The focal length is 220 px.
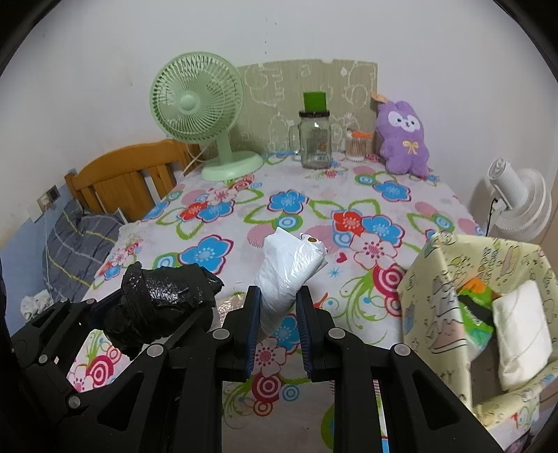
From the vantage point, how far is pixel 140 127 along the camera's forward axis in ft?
1.942

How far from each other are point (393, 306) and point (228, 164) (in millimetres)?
487

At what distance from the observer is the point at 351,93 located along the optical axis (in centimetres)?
46.6

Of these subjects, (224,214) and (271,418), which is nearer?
(271,418)

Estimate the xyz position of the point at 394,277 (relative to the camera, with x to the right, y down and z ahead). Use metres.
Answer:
(0.146, 0.049, 0.235)

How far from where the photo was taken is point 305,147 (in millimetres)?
463

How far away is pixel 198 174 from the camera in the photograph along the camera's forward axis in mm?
566

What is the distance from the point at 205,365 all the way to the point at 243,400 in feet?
0.459

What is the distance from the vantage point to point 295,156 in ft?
1.882

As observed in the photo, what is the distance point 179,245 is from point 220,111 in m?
0.273

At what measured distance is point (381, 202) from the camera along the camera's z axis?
35.9cm

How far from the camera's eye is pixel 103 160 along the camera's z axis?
66.5 centimetres

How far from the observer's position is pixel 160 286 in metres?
0.118

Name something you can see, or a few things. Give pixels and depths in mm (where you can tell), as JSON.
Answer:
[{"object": "green packet", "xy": [478, 313]}, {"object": "white fan", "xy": [523, 202]}, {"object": "open pale yellow patterned box", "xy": [435, 278], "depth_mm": 125}, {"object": "rolled white plastic bag", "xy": [291, 264], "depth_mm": 112}]

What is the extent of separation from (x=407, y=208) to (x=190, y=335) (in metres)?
0.387

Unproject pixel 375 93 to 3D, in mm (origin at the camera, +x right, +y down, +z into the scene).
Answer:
(272, -402, 446)

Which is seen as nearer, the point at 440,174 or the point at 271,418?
the point at 271,418

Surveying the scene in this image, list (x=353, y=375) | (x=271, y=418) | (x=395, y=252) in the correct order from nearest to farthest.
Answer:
(x=353, y=375)
(x=271, y=418)
(x=395, y=252)
